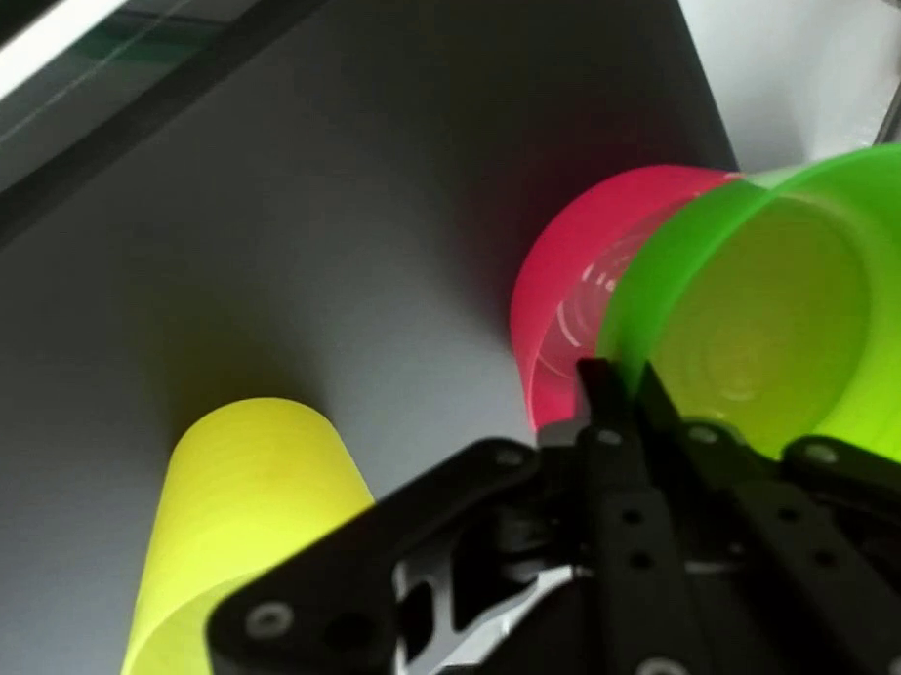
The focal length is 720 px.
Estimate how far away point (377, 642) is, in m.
0.09
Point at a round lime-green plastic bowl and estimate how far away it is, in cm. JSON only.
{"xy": [843, 302], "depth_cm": 21.7}
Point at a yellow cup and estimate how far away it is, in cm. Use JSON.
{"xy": [266, 488], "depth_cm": 19.2}
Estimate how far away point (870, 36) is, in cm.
51.8
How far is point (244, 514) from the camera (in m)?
0.18
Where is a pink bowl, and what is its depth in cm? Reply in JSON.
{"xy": [592, 239], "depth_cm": 21.5}
